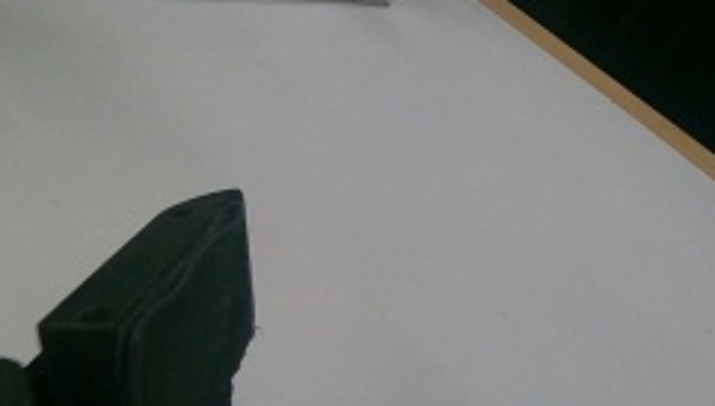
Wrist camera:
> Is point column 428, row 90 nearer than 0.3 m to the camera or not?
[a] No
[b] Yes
a
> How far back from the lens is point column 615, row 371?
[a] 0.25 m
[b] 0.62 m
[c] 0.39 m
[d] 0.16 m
a
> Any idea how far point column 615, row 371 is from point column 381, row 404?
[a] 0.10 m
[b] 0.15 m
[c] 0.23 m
a
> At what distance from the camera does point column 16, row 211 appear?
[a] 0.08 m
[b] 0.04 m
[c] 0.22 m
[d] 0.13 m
c
